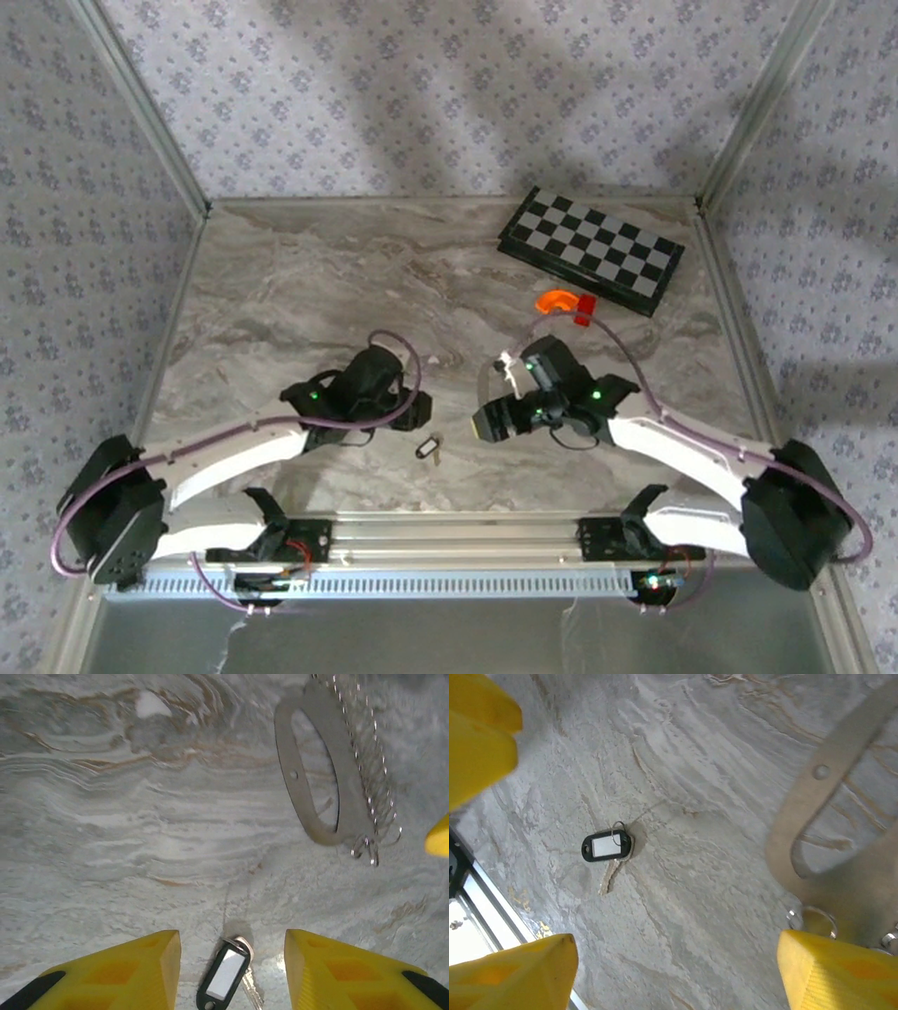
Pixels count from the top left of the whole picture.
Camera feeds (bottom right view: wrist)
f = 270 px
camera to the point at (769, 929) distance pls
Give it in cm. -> Roughly 15.3 cm from the viewpoint.
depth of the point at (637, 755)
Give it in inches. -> I'd say 8.0 in.
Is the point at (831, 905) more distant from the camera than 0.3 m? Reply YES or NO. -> NO
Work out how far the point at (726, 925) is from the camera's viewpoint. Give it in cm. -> 16.5 cm, roughly.
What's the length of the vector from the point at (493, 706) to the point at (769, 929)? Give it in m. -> Looks like 0.187 m.
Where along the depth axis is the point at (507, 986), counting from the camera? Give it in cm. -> I'd say 6.1 cm.
